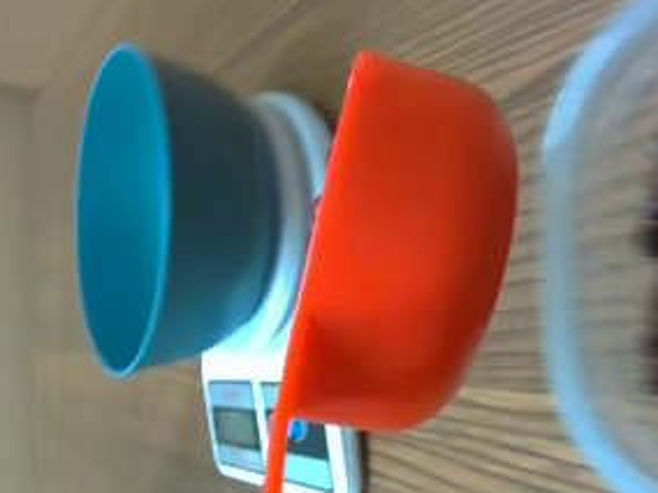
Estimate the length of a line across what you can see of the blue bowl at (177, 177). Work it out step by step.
Real size ≈ 13.4 cm
Opposite edges: (177, 68), (177, 359)
Size in the image = 359 - 68 = 291 px
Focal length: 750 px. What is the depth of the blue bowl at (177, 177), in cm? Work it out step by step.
Depth = focal length · real size / size in the image = 750 · 13.4 / 291 = 34.5 cm
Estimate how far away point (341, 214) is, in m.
0.10
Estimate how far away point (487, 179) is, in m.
0.11
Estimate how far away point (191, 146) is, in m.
0.32
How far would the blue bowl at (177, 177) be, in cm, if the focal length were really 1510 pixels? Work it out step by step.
Depth = focal length · real size / size in the image = 1510 · 13.4 / 291 = 69.5 cm
